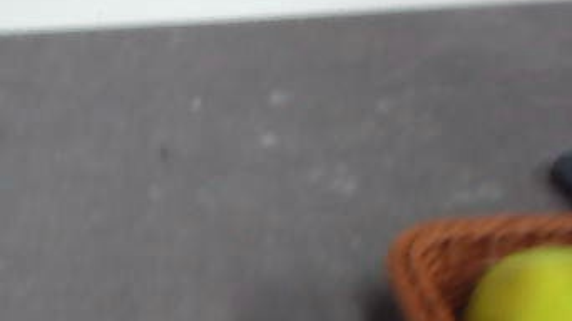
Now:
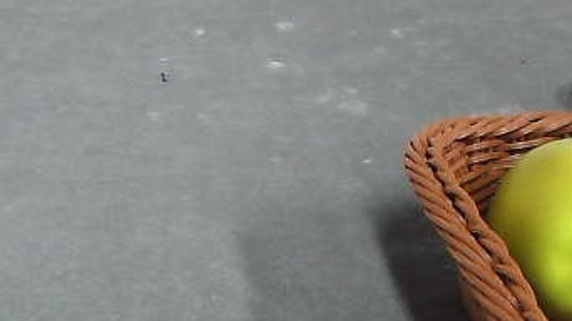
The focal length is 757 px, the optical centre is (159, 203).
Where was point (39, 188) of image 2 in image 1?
[48, 269]
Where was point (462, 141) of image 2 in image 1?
[439, 244]
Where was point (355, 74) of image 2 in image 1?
[344, 150]
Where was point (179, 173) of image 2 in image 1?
[179, 254]
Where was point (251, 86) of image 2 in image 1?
[247, 162]
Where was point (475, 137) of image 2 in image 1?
[452, 242]
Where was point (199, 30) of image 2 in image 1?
[197, 103]
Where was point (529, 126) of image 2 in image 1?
[502, 229]
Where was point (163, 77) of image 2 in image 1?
[162, 153]
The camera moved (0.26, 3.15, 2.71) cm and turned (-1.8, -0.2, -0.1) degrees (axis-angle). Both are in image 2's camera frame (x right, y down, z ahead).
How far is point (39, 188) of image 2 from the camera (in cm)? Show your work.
Match in image 1: (48, 269)
Lens distortion: small
Corrected for the turn = (48, 269) rotated by (1.8, 0.2, 0.1) degrees = (51, 245)
Shift in y = 245 − 188 = 57 px
Pixels from centre = 245 − 203 = 42 px
Depth = (focal length × move down − pixels from centre × move ahead) ÷ shift = (757 × 3.15 − 42 × 2.71) ÷ 57 = (2384.55 − 113.82) ÷ 57 = 2270.73 ÷ 57 = 39.8 cm
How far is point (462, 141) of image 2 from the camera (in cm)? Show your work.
Match in image 1: (439, 244)
Lens distortion: small
Corrected for the turn = (439, 244) rotated by (1.8, 0.2, 0.1) degrees = (442, 221)
Shift in y = 221 − 141 = 80 px
Pixels from centre = 221 − 203 = 18 px
Depth = (focal length × move down − pixels from centre × move ahead) ÷ shift = (757 × 3.15 − 18 × 2.71) ÷ 80 = (2384.55 − 48.78) ÷ 80 = 2335.77 ÷ 80 = 29.2 cm
